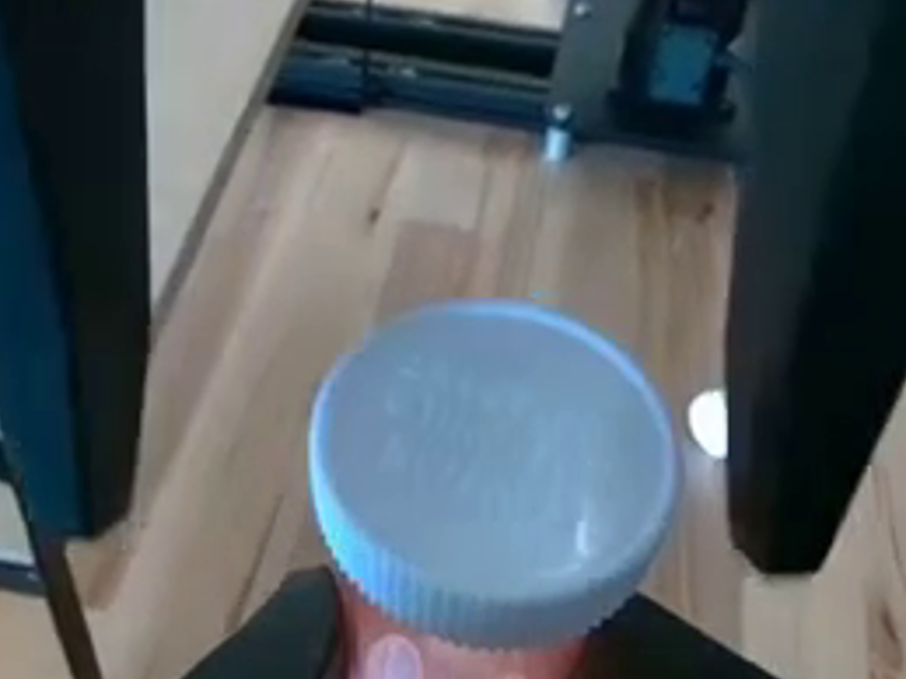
I'm about to grab the white cap at pixel 491,435. How wide is it?
A) 25mm B) 15mm C) 9mm
=> A
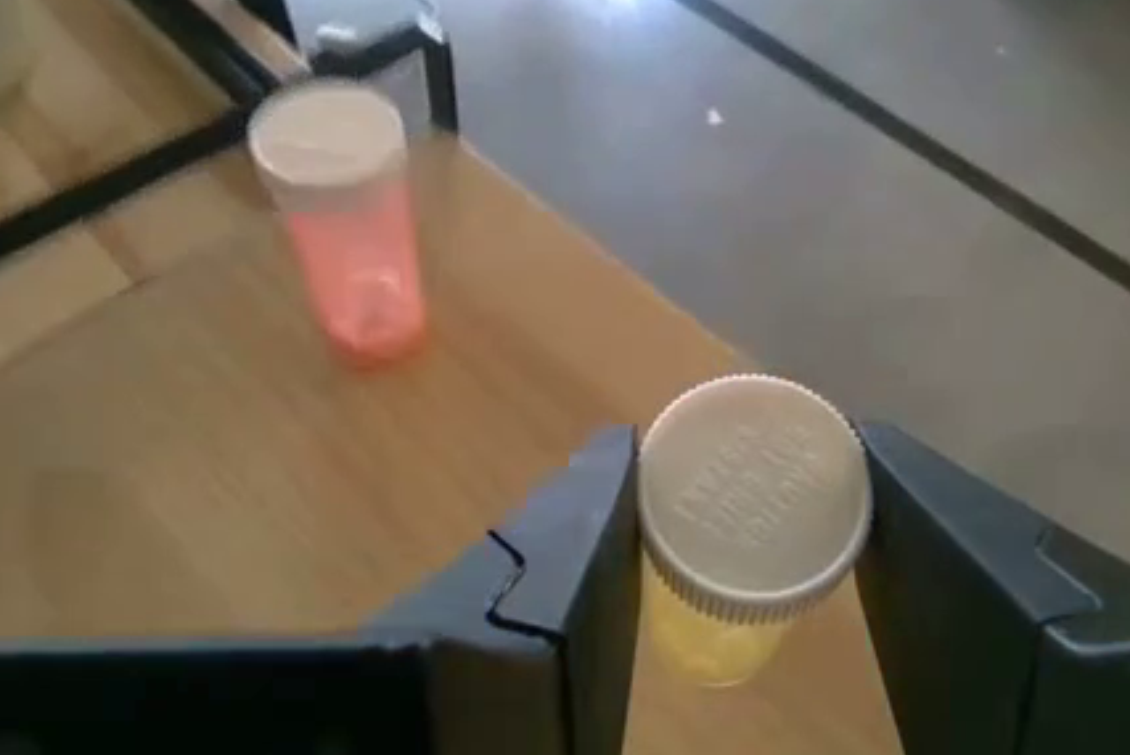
I'm about to grab the red-pink bottle at pixel 326,139. How wide is it?
=> 23mm
